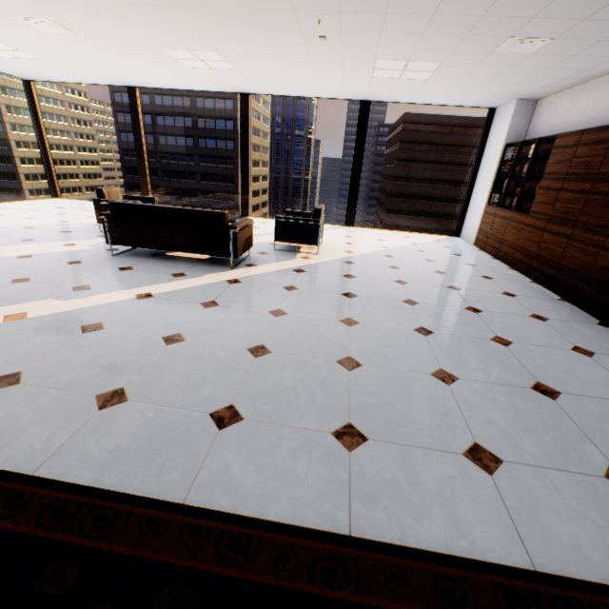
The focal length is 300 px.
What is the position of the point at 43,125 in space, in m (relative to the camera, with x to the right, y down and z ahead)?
(-7.38, -5.07, 8.60)

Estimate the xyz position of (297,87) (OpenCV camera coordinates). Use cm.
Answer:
(-16, -474, 663)

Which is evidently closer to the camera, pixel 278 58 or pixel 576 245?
pixel 576 245

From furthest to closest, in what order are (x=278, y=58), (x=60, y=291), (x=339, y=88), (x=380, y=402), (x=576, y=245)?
(x=339, y=88) → (x=278, y=58) → (x=576, y=245) → (x=60, y=291) → (x=380, y=402)

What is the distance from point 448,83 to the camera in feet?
18.1

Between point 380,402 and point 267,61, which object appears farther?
point 267,61

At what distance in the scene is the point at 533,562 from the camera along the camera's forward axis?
4.13 feet

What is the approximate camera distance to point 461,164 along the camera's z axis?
5625 centimetres

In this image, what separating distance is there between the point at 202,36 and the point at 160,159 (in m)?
72.5

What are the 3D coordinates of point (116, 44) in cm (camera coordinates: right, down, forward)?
(-303, -420, 491)

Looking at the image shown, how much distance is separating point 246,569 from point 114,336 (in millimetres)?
2117

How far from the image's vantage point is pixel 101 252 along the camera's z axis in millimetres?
4672

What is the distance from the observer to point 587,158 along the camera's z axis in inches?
163

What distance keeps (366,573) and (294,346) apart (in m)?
1.64

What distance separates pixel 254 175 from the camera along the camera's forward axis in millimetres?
74750

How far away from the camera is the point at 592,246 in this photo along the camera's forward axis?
12.8 ft

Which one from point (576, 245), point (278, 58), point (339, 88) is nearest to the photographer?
point (576, 245)

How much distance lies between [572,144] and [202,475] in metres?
6.21

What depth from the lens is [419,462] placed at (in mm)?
1659

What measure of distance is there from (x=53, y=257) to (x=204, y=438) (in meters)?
4.21

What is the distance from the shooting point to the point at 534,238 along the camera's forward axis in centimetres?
507

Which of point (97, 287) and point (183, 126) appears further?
point (183, 126)

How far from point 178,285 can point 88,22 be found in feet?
12.9
